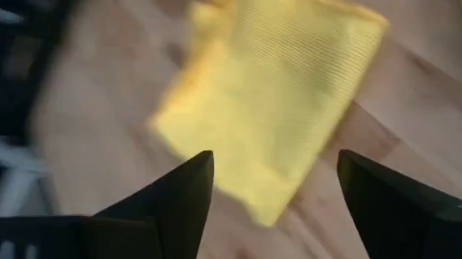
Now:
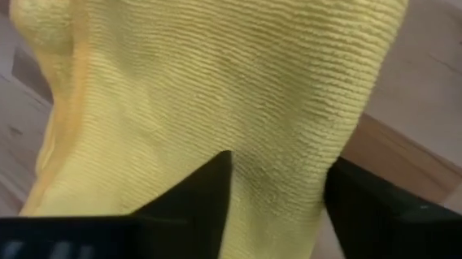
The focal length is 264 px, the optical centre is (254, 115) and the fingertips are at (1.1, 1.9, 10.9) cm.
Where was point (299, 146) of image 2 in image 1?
[314, 106]
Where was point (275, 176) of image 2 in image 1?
[299, 123]
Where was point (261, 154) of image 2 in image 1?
[294, 110]
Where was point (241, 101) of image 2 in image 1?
[289, 80]
